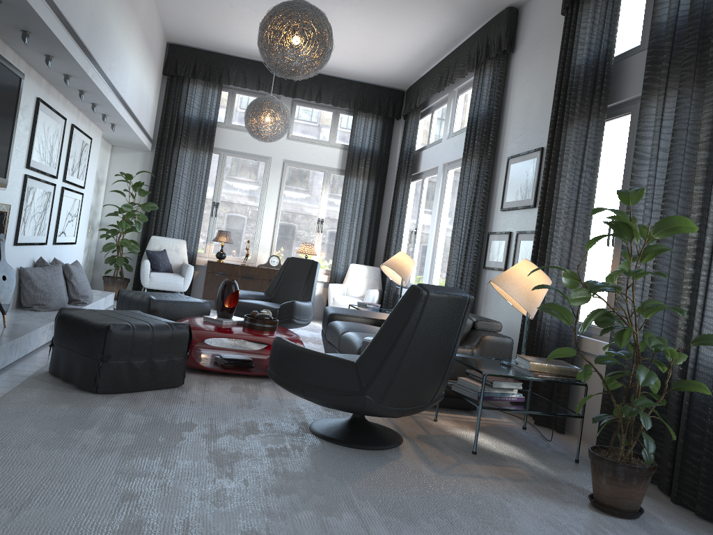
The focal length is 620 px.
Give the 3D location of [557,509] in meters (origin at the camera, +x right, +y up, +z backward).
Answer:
(0.80, -1.07, -2.47)

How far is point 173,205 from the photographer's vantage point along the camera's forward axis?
7.94 m

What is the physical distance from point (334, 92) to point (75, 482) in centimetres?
688

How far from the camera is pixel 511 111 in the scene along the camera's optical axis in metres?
5.37

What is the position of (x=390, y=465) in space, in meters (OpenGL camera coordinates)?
(0.15, -0.98, -2.72)

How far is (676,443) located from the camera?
2849mm

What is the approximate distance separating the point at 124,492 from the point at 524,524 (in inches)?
55.8

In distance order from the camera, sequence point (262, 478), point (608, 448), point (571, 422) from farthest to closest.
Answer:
point (571, 422), point (608, 448), point (262, 478)

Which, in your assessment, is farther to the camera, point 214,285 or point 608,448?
point 214,285

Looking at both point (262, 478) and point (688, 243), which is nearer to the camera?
point (262, 478)

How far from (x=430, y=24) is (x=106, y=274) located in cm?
501

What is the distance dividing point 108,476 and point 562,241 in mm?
2961

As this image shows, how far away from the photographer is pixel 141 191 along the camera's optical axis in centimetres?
731

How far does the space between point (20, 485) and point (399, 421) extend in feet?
6.60

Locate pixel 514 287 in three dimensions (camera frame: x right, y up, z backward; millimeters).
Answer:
(881, -248, -3431)

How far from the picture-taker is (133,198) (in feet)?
24.5

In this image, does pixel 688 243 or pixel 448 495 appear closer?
pixel 448 495

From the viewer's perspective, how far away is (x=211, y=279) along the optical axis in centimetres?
768

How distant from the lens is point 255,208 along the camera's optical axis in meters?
8.30

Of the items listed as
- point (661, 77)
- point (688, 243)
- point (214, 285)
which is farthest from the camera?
point (214, 285)

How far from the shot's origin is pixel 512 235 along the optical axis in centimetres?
501

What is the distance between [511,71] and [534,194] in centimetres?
139

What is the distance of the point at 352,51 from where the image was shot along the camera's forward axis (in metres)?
7.30
